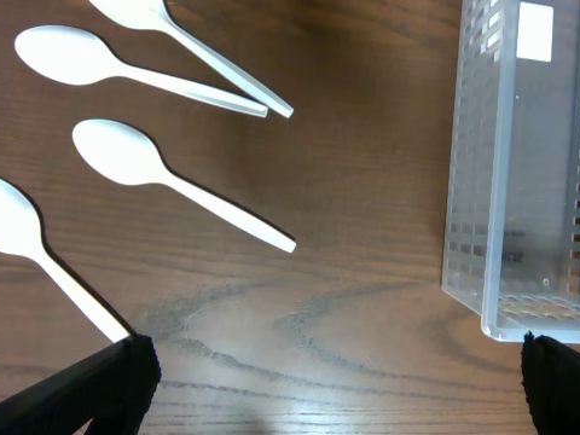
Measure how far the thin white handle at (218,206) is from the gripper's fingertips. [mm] 203
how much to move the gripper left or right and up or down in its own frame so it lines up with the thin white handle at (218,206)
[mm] left by 82, down by 42
